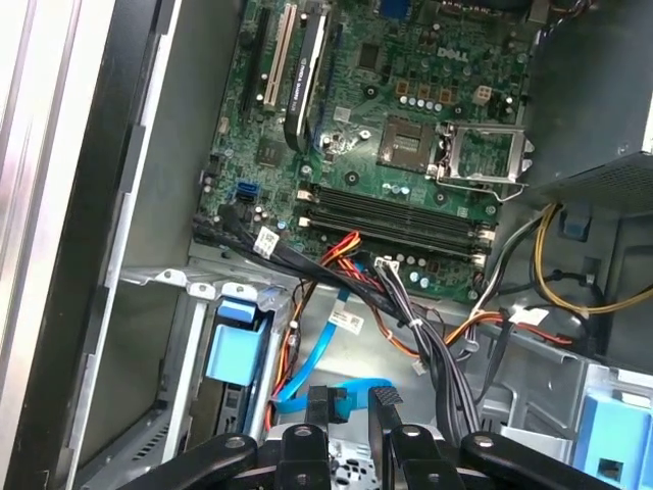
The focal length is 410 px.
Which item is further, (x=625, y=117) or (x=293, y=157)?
(x=293, y=157)

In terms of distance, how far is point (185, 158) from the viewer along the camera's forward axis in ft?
0.942

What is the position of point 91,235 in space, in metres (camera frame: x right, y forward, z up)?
(-0.105, 0.181, 0.006)

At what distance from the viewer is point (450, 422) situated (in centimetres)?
23.3

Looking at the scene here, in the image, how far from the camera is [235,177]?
34.0 centimetres

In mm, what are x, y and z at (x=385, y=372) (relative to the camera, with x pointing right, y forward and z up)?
(53, 352, -107)

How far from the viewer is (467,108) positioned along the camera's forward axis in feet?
1.112

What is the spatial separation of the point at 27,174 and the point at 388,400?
1.252 ft

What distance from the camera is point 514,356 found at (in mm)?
258

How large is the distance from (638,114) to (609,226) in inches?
6.71

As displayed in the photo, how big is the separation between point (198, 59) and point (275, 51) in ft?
0.257

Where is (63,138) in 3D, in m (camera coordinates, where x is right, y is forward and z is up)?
(-0.235, 0.362, 0.100)

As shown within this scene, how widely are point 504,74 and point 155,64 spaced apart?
0.930 ft

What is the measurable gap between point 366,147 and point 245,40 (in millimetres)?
135

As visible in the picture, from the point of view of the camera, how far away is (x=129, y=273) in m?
0.203

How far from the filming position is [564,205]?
1.060 feet

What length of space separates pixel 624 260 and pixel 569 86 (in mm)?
156

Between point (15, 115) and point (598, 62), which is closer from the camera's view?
point (598, 62)

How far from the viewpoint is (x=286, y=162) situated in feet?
1.116

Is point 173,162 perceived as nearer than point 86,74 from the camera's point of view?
Yes

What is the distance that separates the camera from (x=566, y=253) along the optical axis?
34.6 cm

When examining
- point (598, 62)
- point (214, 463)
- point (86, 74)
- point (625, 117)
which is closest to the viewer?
point (214, 463)

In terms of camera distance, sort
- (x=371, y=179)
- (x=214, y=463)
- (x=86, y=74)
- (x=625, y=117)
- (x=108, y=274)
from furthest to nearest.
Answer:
(x=86, y=74), (x=371, y=179), (x=625, y=117), (x=108, y=274), (x=214, y=463)
